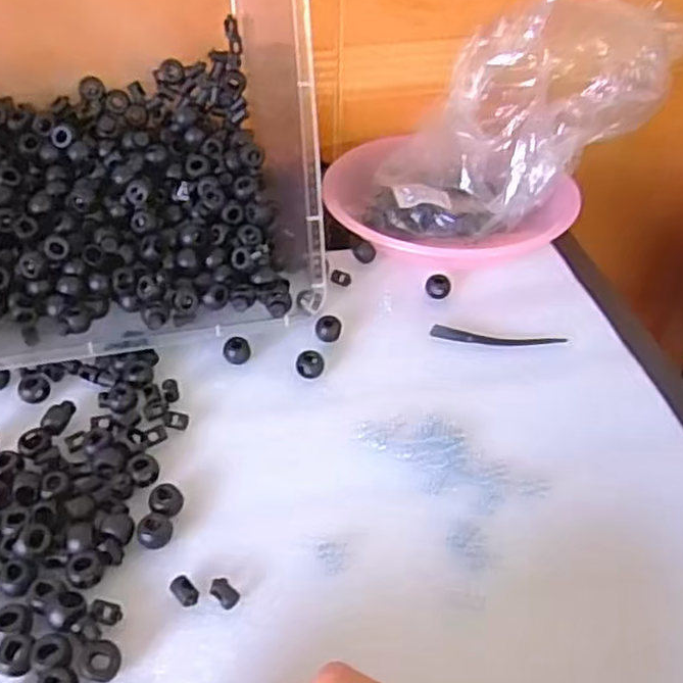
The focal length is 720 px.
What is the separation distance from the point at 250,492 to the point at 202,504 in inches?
1.04

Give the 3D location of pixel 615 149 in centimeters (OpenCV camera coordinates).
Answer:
(28.0, -19.7, 73.6)

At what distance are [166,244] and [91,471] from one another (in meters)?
0.16

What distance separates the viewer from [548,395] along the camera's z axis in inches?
17.55

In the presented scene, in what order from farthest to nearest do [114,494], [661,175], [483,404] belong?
[661,175], [483,404], [114,494]

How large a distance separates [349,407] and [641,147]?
0.49 m

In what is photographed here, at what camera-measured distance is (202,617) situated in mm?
340

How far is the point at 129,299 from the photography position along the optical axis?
46.0 cm

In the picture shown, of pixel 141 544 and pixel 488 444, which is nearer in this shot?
pixel 141 544

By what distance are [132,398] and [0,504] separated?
0.09 metres

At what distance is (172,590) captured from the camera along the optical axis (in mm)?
345

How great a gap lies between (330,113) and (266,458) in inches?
12.97

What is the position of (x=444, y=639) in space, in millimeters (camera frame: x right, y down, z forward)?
(49, 140, 339)

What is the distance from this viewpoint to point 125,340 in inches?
18.10

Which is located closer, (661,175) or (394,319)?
(394,319)

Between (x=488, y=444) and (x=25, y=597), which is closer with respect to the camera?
(x=25, y=597)

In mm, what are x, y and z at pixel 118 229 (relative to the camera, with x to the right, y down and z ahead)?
(-148, -75, 474)

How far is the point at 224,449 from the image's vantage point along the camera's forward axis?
0.41 meters

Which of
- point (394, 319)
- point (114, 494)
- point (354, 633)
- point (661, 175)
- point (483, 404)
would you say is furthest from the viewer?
point (661, 175)

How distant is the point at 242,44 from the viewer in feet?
1.68

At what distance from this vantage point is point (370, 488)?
1.286ft

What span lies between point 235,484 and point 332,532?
0.06 metres

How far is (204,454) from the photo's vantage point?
407mm
